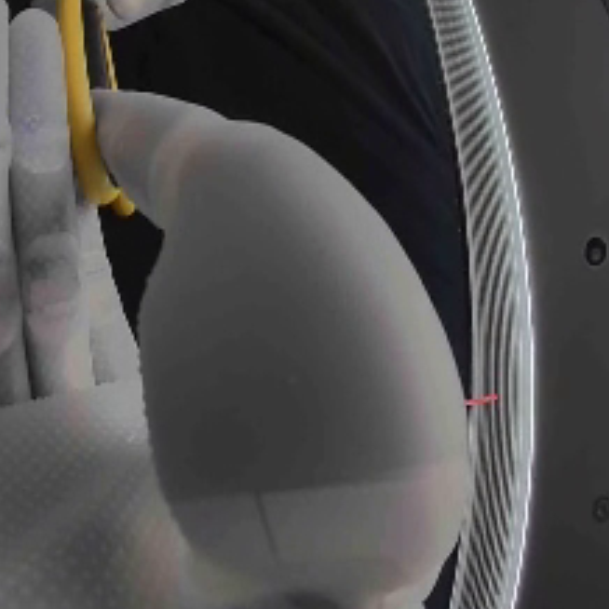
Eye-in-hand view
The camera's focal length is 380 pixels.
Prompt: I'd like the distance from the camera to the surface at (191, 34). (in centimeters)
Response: 69

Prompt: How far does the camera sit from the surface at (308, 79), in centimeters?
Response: 94

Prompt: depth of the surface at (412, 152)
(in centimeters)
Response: 128

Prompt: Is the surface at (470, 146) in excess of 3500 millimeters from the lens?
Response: No.

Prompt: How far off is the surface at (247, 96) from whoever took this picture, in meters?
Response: 0.79

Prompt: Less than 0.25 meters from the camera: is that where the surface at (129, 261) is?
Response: No.

